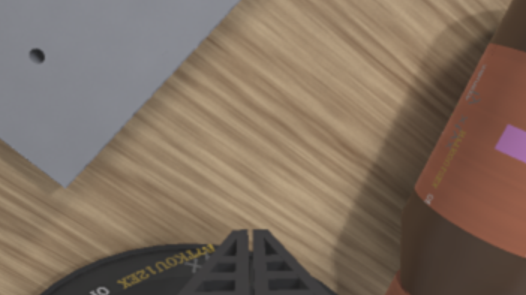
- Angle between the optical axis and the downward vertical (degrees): 21 deg
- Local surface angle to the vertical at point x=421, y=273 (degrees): 26 deg
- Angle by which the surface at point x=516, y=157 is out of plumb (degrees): 51 deg
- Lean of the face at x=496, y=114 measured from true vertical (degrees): 26 deg
